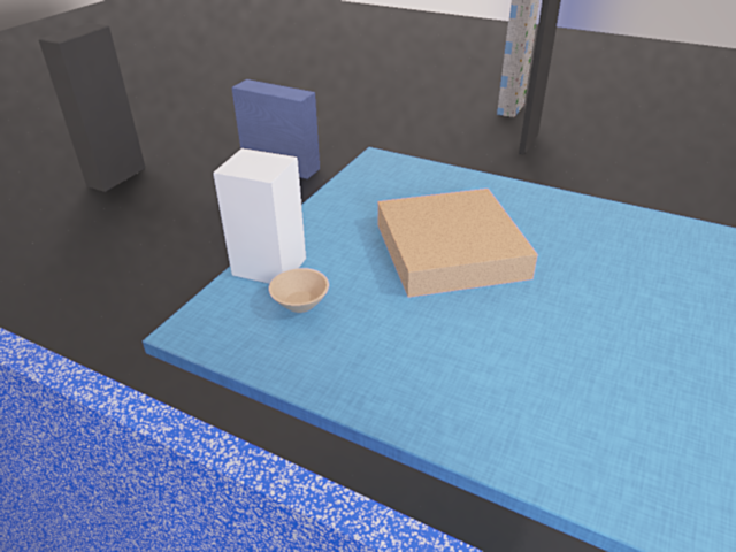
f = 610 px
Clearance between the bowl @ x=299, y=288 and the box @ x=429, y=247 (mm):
133 mm
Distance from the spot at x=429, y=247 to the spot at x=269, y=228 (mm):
280 mm
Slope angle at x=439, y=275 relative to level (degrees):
90°
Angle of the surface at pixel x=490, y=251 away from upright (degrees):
90°
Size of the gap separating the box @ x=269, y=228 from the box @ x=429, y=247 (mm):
157 mm
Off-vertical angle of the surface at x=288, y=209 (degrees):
0°
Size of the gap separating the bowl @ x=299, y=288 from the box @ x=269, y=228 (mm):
7 mm
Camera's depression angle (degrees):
37°
